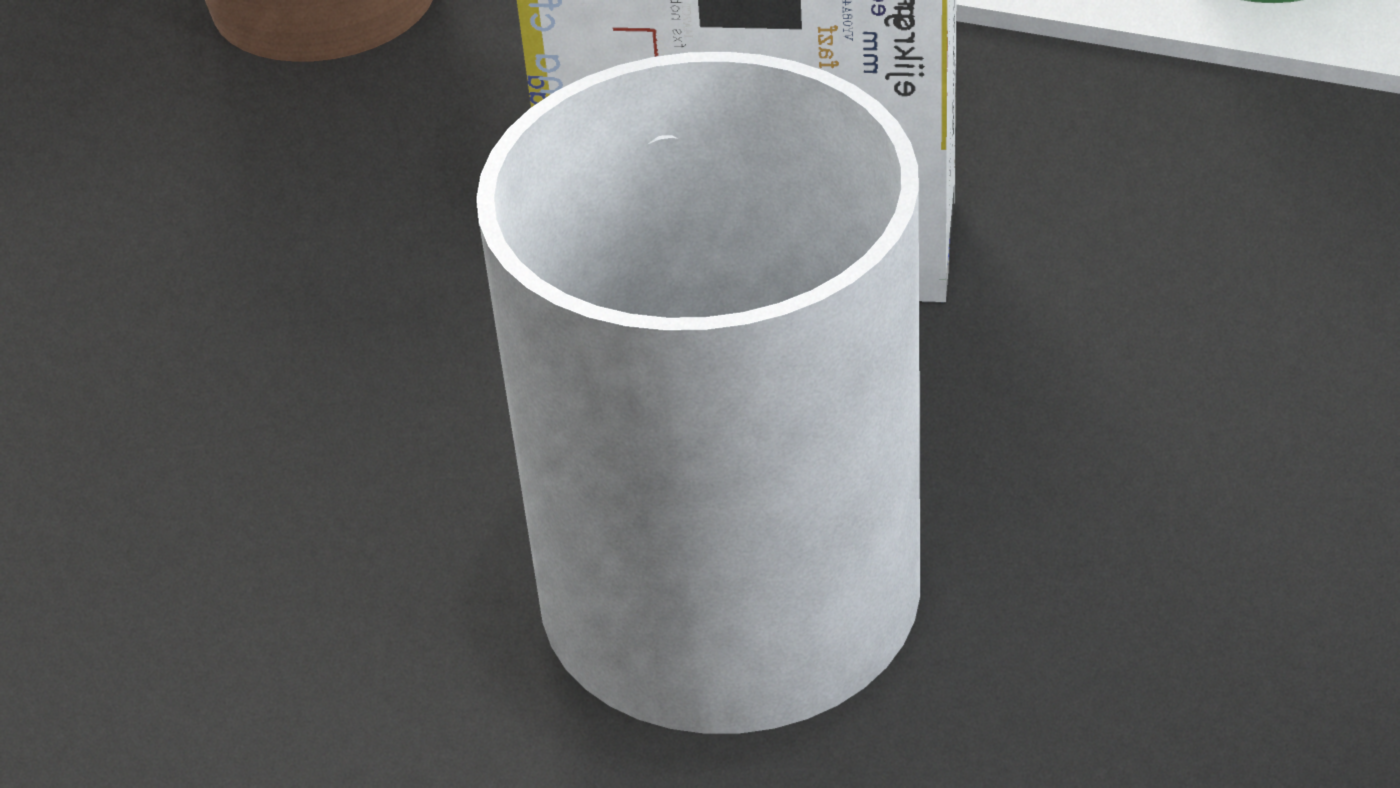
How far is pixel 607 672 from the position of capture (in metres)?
0.489

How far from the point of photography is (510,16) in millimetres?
670

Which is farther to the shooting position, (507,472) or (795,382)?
(507,472)

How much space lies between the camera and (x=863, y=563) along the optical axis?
472 mm

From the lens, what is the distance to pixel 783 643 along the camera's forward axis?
474mm

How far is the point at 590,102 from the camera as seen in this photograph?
1.543 ft

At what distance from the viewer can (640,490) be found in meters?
0.446

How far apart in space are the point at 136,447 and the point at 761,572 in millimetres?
170

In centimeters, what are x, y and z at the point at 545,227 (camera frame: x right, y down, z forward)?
(-2.9, -3.2, 47.7)

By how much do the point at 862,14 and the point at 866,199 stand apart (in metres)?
0.066

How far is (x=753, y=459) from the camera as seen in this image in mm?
439

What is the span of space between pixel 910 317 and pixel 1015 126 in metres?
0.185

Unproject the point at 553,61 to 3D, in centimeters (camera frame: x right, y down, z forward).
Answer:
(-3.2, -7.1, 54.2)

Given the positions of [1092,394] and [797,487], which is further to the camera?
[1092,394]

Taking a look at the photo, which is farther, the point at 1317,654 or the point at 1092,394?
the point at 1092,394

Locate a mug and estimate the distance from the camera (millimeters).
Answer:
[721,434], 434 millimeters

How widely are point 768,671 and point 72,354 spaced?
19.9 cm

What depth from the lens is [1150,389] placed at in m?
0.552
